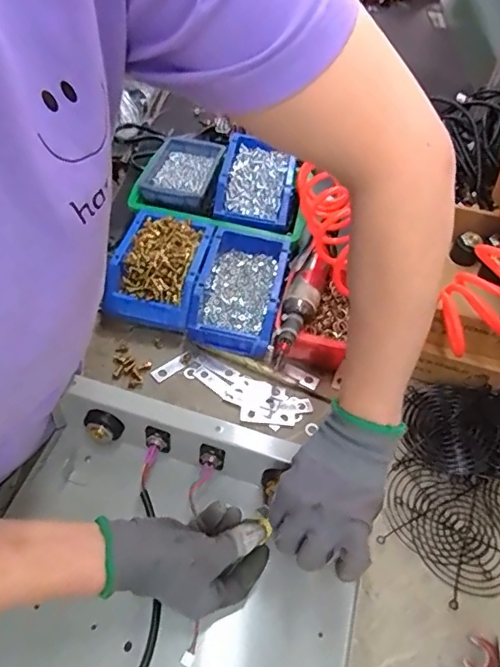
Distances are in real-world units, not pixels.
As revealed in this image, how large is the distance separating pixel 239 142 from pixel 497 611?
0.658 meters

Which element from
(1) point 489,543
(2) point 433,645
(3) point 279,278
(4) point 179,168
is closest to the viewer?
(2) point 433,645

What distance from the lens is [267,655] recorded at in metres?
0.435

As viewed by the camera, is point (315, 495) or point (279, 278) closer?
point (315, 495)

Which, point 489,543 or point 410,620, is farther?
point 489,543

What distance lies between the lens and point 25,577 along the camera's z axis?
13.42 inches

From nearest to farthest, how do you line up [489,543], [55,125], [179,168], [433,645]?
[55,125]
[433,645]
[489,543]
[179,168]

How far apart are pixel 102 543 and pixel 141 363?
0.271 m

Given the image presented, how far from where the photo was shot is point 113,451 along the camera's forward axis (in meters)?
0.531

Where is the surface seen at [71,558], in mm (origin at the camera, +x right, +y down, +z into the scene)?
(-125, 158, 359)

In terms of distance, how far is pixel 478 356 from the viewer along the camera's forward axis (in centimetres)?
60.7

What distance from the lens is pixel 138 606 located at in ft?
1.454

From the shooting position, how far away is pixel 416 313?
31.9 cm

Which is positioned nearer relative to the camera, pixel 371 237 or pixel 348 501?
pixel 371 237

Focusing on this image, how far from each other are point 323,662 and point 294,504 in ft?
0.480

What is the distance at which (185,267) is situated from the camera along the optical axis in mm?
624

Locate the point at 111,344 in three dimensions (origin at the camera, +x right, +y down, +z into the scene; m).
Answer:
(-0.172, 0.014, 0.637)

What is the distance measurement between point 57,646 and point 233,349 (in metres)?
0.347

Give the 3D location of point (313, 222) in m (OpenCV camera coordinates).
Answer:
(0.084, -0.146, 0.677)

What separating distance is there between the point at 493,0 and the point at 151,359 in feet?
6.387

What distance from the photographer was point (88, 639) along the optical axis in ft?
1.395

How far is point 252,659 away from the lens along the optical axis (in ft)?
1.423

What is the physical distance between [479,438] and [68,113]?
52.3cm
